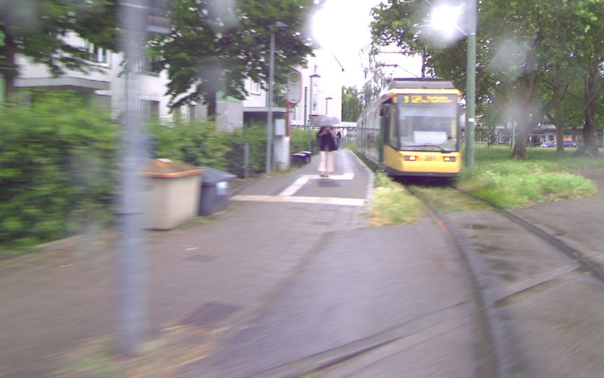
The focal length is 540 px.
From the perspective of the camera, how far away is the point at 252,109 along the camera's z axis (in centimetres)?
3345

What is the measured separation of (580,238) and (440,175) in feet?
28.4

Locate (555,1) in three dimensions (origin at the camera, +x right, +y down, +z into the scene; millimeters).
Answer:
(10076, -7192, 21782)

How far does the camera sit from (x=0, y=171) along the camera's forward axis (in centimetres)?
611

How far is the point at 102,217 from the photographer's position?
7.27 metres

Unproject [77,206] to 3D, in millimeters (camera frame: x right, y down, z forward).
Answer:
(-2938, 224, 7002)

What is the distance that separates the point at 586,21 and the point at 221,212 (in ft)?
58.3

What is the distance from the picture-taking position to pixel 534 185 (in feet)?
46.3

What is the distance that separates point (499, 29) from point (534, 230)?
48.5 ft

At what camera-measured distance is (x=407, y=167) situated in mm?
16560

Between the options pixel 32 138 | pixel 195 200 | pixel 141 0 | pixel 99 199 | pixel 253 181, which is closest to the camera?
pixel 141 0

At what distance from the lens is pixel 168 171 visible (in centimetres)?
737

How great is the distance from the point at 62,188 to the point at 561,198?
11245 mm

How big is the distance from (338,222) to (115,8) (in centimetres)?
551

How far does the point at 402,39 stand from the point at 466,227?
19.7m

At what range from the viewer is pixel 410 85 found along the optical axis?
57.2 ft

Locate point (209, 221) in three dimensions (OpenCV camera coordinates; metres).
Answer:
(-1.43, 0.47, 8.35)

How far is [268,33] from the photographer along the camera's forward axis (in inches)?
639

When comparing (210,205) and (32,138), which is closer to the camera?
(32,138)

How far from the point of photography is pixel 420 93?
17.1 m

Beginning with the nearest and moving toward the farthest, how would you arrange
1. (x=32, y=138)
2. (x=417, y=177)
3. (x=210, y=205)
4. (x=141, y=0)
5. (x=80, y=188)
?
(x=141, y=0) < (x=32, y=138) < (x=80, y=188) < (x=210, y=205) < (x=417, y=177)

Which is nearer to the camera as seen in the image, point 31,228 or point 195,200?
point 31,228

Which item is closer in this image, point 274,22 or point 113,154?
point 113,154
